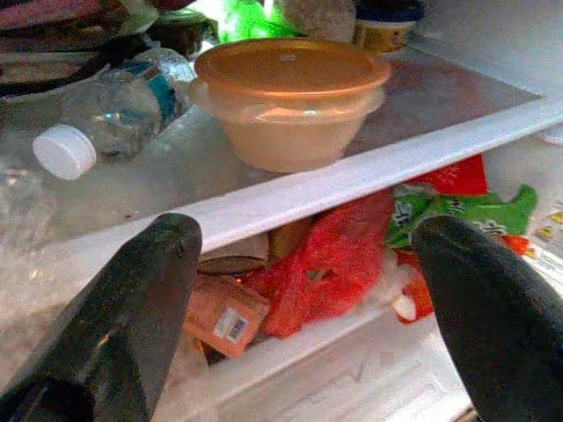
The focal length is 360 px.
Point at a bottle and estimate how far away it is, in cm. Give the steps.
Location: (114, 114)
Edges: (97, 80), (136, 154)
Span in pixels = √((136 - 97)² + (154 - 80)²) = 84 px
True span ≈ 5.4 cm
Depth = focal length · true span / span in pixels = 360 · 5.4 / 84 = 23.1 cm
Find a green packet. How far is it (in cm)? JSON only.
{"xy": [497, 217], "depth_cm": 38.4}
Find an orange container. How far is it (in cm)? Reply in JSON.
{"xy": [292, 100], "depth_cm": 19.7}
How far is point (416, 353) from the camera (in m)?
0.668
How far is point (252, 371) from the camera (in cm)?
37.2
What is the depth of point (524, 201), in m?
0.381
